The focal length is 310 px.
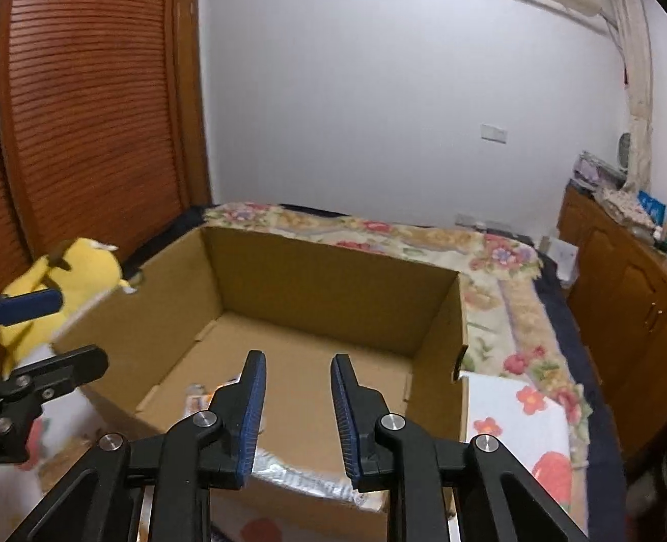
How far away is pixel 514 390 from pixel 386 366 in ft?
0.55

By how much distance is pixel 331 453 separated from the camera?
25.3 centimetres

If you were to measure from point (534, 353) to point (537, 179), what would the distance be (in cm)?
150.0

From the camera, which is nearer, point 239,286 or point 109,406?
point 109,406

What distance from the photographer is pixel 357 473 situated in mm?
67

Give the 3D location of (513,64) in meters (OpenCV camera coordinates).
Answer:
(1.129, -1.231, 1.351)

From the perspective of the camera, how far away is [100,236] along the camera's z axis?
30.71 inches

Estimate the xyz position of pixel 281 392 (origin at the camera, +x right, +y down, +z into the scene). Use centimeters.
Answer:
(-5.3, 12.8, 31.0)

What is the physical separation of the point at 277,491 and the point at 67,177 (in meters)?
0.94

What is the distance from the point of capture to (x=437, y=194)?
192.7 cm

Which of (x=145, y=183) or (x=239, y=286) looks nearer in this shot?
(x=239, y=286)

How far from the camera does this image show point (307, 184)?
6.894 feet

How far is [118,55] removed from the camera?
64.9 centimetres

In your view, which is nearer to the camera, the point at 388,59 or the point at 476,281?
the point at 476,281

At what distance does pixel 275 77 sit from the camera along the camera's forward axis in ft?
5.69

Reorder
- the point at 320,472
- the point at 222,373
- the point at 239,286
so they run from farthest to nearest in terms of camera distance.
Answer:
1. the point at 239,286
2. the point at 222,373
3. the point at 320,472

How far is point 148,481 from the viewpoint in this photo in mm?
57

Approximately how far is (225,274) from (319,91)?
5.803ft

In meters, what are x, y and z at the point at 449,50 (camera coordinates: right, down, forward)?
(0.727, -1.295, 1.422)

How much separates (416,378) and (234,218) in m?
1.12

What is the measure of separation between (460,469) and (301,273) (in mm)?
294

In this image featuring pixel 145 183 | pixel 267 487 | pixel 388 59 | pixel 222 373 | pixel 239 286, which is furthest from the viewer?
pixel 388 59

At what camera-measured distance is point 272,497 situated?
0.14 meters
